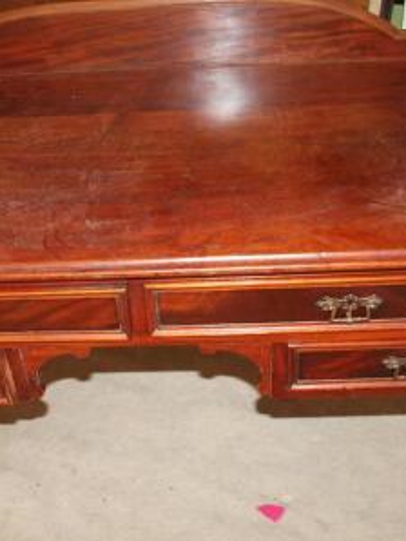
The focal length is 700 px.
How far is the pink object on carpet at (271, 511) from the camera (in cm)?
195.8
